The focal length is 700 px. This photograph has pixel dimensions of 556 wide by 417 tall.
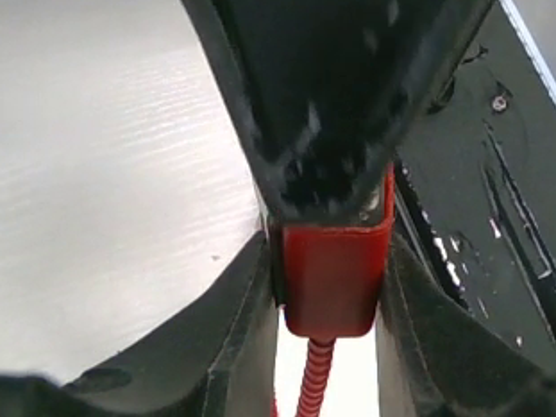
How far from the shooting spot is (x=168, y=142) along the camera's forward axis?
33.9 cm

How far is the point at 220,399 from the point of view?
7.5 centimetres

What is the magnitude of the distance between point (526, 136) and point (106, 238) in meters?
0.240

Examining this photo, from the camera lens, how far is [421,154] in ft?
1.223

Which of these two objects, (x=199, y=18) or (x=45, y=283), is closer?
(x=199, y=18)

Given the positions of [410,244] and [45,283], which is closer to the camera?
[45,283]

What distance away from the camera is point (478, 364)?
7.9 cm

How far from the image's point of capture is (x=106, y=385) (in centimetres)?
7.3

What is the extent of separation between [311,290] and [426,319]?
1.14 inches

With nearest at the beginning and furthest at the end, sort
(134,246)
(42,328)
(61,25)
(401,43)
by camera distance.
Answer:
(401,43) < (42,328) < (134,246) < (61,25)

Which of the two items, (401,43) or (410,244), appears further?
(410,244)

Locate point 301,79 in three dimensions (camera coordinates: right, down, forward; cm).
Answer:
(0.3, -1.5, 8.0)

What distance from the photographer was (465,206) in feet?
1.215

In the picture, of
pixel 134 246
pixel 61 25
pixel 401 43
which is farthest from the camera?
pixel 61 25

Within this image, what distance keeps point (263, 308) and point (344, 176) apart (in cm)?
3.4

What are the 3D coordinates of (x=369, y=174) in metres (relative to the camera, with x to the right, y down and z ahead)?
(0.011, -0.004, 0.086)

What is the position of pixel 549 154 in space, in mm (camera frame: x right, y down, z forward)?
(160, -31, 394)

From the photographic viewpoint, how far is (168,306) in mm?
314

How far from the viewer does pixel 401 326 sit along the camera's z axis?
9.4 cm

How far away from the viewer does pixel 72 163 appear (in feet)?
1.059

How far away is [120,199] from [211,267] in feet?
0.169

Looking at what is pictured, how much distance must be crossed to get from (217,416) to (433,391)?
0.073ft

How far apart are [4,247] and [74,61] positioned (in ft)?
0.312
